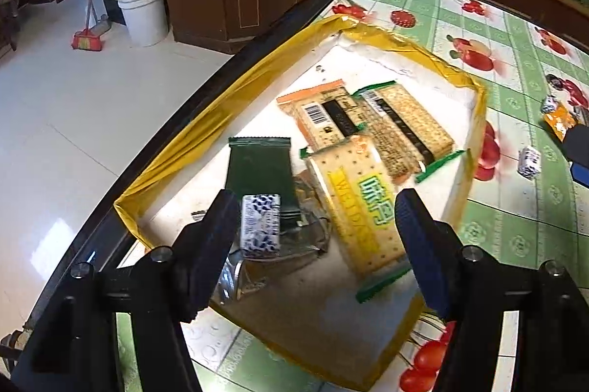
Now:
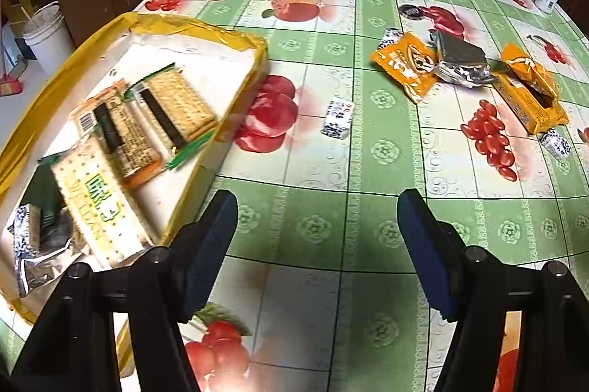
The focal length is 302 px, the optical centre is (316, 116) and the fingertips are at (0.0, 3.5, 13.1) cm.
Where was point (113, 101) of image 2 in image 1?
[345, 101]
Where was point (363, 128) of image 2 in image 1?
[541, 174]
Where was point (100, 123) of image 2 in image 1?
[338, 121]
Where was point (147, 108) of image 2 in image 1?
[388, 118]
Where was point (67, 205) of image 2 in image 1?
[325, 202]
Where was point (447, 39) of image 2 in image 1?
[588, 114]
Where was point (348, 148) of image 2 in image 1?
[534, 188]
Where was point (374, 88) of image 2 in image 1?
[544, 143]
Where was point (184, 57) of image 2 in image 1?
[397, 76]
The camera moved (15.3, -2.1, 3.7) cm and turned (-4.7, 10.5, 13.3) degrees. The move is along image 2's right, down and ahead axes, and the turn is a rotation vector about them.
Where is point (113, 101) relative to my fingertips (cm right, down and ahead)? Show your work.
Match in image 1: (345, 101)
Lens distortion: too large to triangulate
Depth ~ 22.6 cm
Right of the camera ~ -18.2 cm
Down from the camera ~ -1.3 cm
From the fingertips = (right, down, depth) - fingertips = (-18.2, -1.3, 22.6) - (0.0, 3.5, 13.1) = (-18.2, -4.8, 9.5) cm
Between the fingers? no
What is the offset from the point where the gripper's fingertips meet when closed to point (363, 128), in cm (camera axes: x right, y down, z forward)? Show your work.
Match in image 1: (541, 174)
Lens distortion: too large to triangulate
Depth ~ 25.1 cm
Right of the camera = (x - centre x) * depth / focal length = (363 - 316) * 25.1 / 302 = 3.9 cm
Down from the camera = (y - centre y) * depth / focal length = (128 - 116) * 25.1 / 302 = 1.0 cm
From the fingertips = (right, down, depth) - fingertips = (3.9, 1.0, 25.1) - (0.0, 3.5, 13.1) = (3.9, -2.5, 12.0) cm
Between the fingers? no
